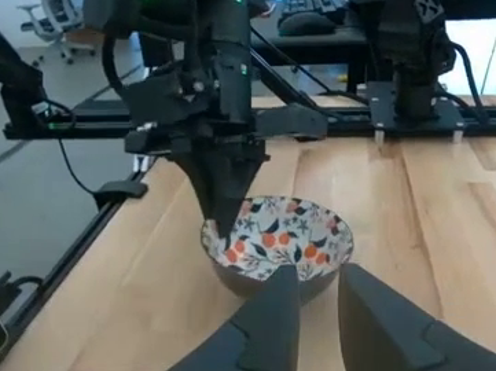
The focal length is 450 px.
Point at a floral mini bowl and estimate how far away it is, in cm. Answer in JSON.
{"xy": [287, 232], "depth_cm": 38.9}
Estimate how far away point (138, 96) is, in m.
0.318
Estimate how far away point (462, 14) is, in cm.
94.4
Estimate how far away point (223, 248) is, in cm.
36.7
